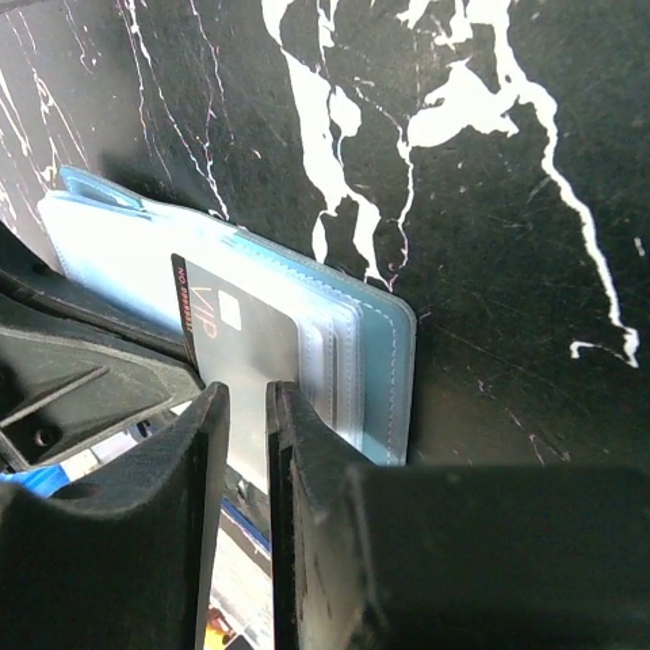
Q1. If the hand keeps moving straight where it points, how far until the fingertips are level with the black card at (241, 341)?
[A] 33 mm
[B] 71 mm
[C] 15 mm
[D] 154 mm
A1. [C] 15 mm

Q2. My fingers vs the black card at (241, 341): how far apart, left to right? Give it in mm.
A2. left: 2 mm

